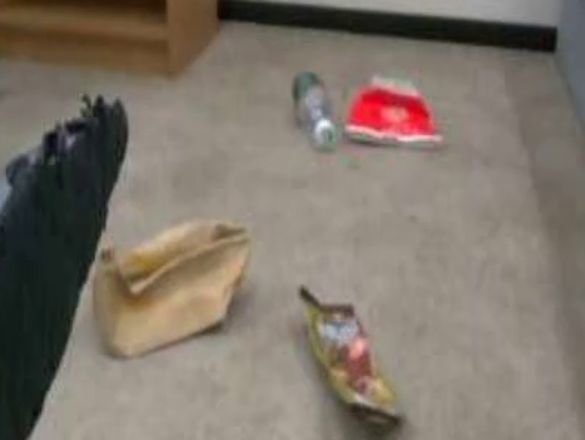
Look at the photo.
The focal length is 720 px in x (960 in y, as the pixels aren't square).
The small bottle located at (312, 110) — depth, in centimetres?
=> 123.0 centimetres.
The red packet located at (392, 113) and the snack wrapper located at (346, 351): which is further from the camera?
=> The red packet.
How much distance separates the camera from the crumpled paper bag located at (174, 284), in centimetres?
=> 78.2 centimetres.
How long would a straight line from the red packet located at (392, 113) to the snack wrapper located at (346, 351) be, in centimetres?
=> 53.8 centimetres.
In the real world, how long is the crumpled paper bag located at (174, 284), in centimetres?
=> 16.7 centimetres.
